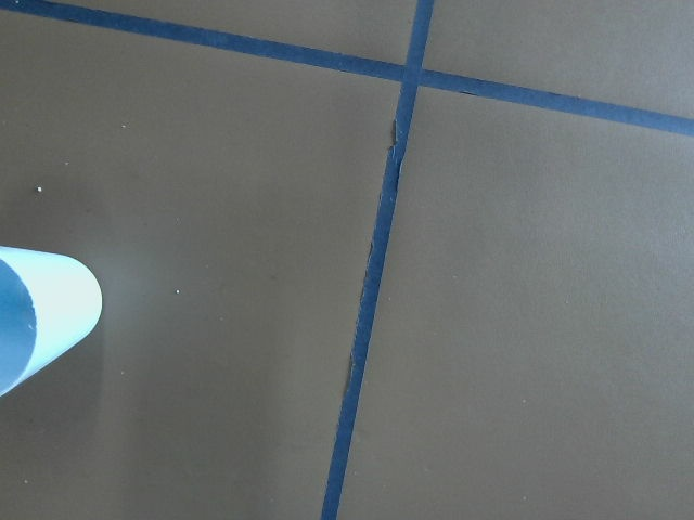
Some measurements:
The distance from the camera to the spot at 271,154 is 31.1 cm.
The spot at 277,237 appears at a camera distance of 31.4 cm.
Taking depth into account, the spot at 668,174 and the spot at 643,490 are 20.4 cm apart.
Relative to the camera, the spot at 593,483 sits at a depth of 32.4 cm.
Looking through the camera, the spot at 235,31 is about 30.6 cm away.
